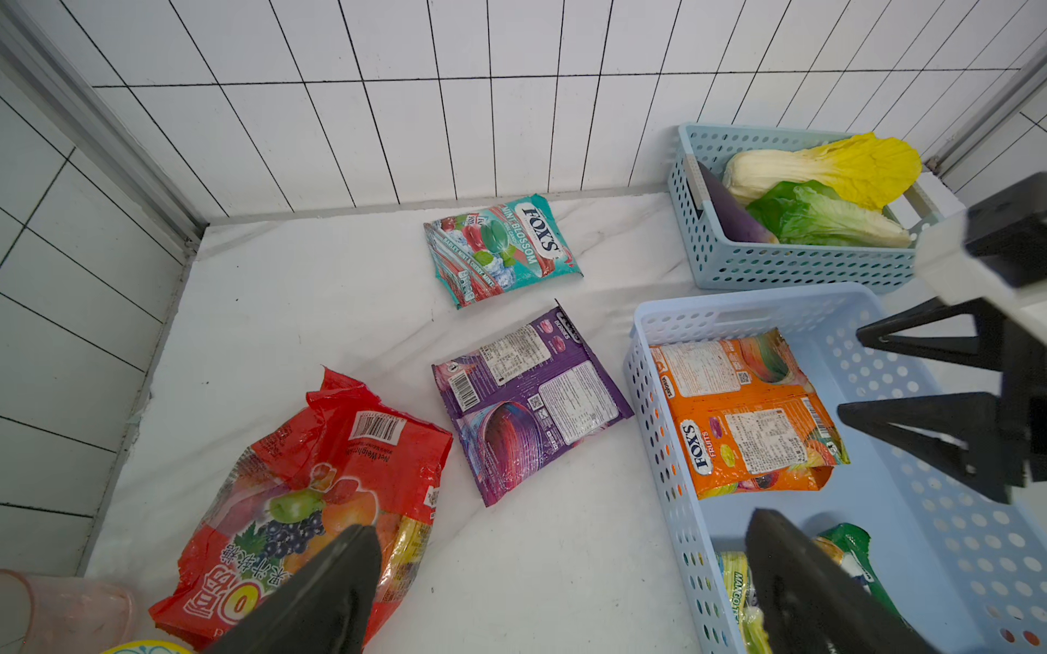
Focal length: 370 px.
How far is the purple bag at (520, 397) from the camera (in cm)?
33.6
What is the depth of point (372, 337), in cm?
38.3
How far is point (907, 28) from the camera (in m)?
0.46
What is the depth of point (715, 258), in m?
0.40
